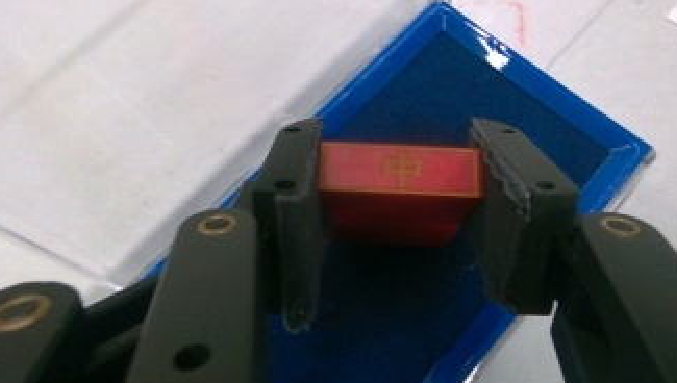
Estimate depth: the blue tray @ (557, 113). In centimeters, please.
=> 13.4
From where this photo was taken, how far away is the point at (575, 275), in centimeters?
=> 7.3
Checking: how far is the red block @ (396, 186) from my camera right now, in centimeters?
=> 9.8
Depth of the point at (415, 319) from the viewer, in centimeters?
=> 12.0
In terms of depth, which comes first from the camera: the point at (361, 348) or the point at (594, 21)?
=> point at (361, 348)
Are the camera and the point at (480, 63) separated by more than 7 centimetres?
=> yes
